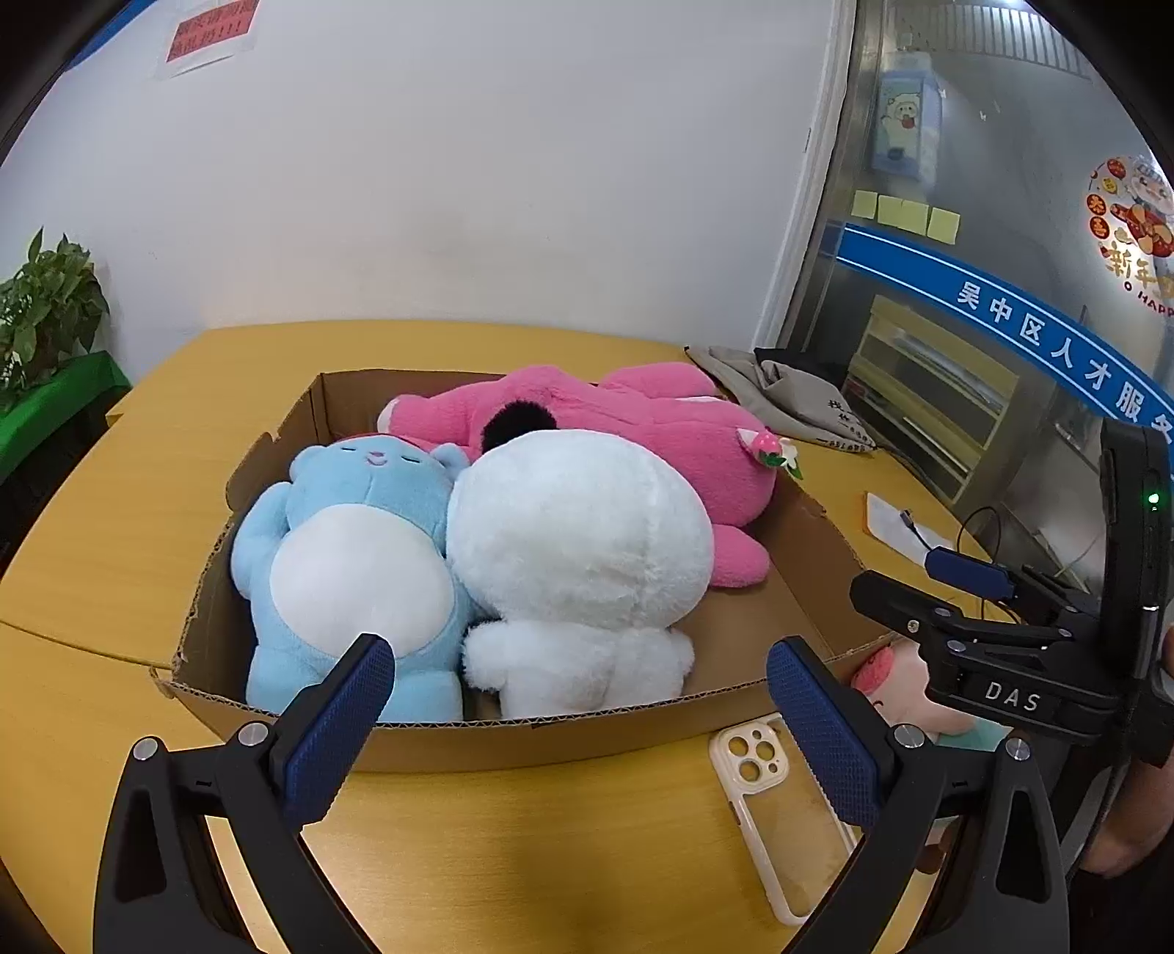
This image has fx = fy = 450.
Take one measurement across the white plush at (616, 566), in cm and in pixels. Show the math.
Real span ≈ 14.0 cm
Edges: (461, 581), (713, 557)
Apparent span = √((713 - 461)² + (581 - 557)²) = 253 px
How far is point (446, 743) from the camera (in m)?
0.174
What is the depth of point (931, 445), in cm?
70.3
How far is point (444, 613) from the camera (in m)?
0.222
